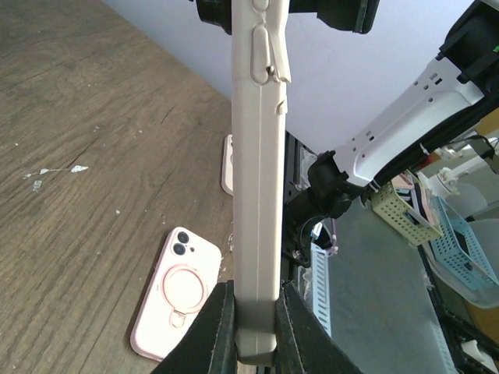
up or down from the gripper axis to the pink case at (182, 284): down
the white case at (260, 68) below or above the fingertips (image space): above
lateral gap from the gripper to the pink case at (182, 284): 8 centimetres left
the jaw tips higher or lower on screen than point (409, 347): higher
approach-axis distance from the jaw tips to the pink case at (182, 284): 20 centimetres
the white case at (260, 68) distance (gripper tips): 7 centimetres
